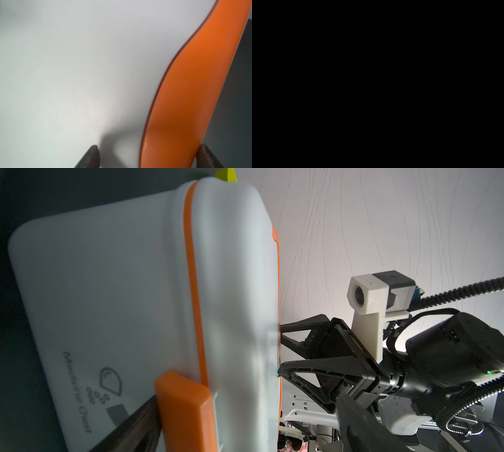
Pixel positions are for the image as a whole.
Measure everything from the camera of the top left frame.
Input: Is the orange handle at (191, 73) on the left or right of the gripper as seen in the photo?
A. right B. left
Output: A.
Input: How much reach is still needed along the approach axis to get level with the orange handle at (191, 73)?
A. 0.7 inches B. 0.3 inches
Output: B.
